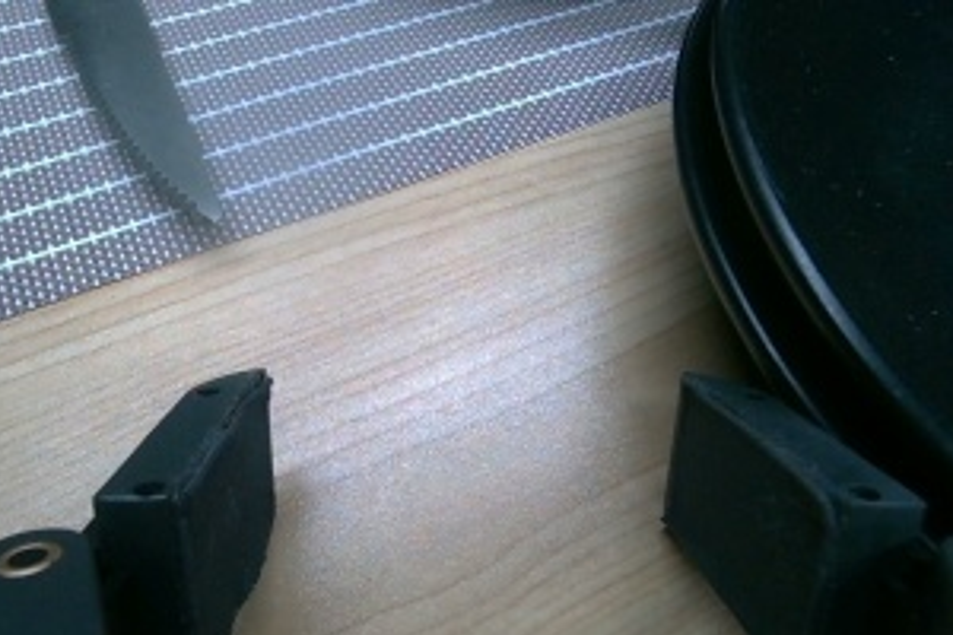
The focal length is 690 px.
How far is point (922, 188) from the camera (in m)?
0.115
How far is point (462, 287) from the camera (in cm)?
12.8
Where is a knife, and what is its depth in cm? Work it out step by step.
Location: (128, 96)
Edge pixels: (109, 123), (176, 94)
Size in the image = sqrt((176 - 109)^2 + (123 - 94)^2) = 73 px
Actual size: about 1.6 cm
Depth = focal length * actual size / size in the image = 690 * 1.6 / 73 = 15.1 cm
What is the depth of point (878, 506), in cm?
6.3
